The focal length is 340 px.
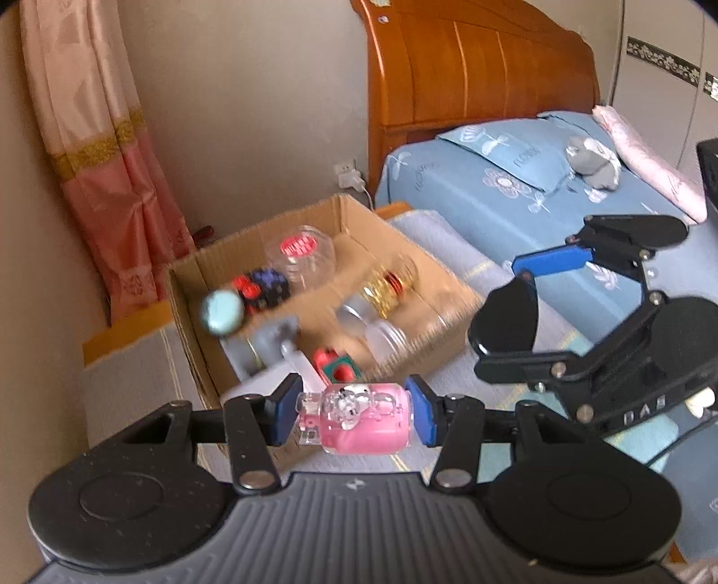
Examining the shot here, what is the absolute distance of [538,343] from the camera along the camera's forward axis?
1.137 ft

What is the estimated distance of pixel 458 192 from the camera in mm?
813

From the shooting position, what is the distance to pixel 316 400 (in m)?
0.13

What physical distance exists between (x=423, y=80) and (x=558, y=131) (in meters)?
0.61

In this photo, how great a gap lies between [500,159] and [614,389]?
0.97 metres

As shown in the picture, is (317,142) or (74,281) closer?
(74,281)

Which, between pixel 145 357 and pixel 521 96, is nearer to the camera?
pixel 145 357

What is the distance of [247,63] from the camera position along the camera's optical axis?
76.1 centimetres

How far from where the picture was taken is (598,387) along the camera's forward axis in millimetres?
108

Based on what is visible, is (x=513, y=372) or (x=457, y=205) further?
(x=457, y=205)

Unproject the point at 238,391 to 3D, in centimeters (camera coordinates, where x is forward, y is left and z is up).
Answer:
(25.5, 9.6, -7.3)

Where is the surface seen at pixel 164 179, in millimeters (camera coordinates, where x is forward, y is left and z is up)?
(680, 469, 299)

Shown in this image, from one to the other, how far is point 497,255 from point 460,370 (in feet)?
1.75

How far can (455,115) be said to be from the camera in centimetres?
103.1

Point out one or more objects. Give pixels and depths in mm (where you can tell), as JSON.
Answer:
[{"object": "red label", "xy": [299, 245], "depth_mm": 385}, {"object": "cardboard box", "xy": [184, 288]}, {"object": "pink keychain bottle", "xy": [359, 420], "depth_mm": 128}, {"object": "black oval case", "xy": [505, 317], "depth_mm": 178}, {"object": "wooden headboard", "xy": [471, 77], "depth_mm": 974}]

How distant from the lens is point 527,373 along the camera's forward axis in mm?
142

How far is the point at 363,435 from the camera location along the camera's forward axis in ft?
0.41

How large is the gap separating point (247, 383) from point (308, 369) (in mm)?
53
